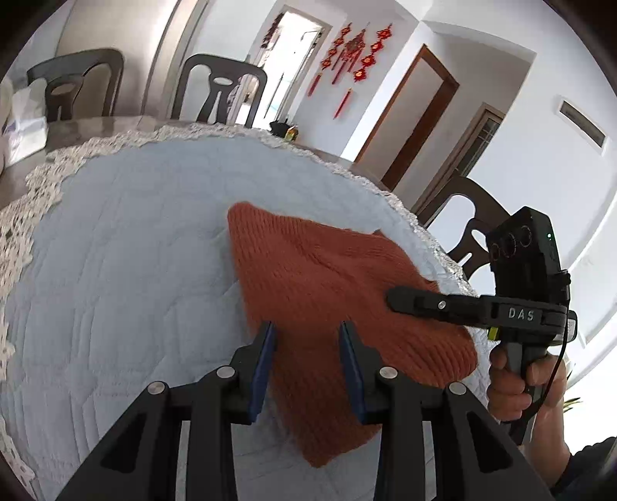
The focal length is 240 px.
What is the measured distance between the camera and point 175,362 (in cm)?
11.8

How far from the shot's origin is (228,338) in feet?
0.478

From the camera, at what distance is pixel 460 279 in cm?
39.7

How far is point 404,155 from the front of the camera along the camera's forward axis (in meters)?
2.666

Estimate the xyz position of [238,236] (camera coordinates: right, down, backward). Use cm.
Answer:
(-5.2, -2.2, -18.0)

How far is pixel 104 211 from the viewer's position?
6.35 inches

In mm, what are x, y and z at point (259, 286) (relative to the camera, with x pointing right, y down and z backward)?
(-29, 14, -150)

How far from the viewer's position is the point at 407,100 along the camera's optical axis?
2.030 metres

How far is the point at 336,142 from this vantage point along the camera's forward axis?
2342 mm

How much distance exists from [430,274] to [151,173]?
41.9 cm

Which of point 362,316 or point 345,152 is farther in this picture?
point 345,152

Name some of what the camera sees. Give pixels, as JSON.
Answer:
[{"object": "rust-orange knit sweater", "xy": [309, 270]}]

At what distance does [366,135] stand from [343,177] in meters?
2.106

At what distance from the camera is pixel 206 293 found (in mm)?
162

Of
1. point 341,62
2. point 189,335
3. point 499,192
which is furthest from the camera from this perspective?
point 341,62

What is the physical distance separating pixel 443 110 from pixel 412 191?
1219 mm

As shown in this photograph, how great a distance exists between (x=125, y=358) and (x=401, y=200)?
3302mm
